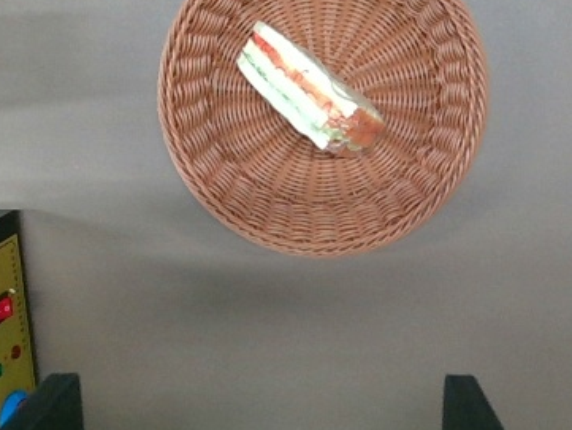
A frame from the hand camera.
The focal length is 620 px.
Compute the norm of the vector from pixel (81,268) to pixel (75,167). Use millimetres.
109 millimetres
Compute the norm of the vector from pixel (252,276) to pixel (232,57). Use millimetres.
225 millimetres
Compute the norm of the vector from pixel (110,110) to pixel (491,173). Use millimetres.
385 millimetres
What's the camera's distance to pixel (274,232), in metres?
0.587 metres
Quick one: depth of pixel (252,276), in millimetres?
649 millimetres
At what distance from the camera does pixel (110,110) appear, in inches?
24.1 inches
